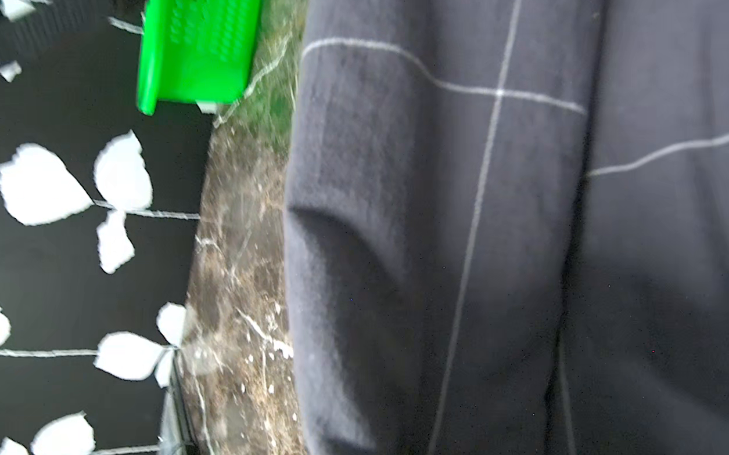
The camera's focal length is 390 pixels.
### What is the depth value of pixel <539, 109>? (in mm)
roughly 91 mm

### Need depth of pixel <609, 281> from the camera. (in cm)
roughly 9.6 cm

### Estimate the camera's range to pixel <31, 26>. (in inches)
roughly 4.1 in

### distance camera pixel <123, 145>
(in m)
roughly 0.523 m

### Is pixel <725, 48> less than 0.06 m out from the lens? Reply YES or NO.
NO

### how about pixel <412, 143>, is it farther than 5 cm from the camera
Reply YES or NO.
YES

